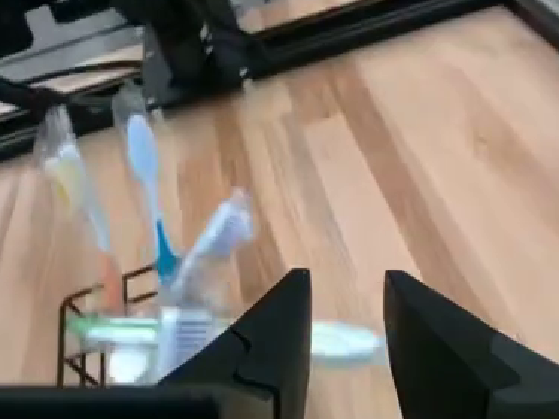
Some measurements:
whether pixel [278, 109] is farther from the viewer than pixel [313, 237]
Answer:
Yes.
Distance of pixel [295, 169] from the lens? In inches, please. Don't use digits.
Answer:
Eighteen inches.
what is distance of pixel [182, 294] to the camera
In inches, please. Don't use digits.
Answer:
Nine inches.
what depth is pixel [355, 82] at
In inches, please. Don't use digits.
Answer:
Twenty inches.
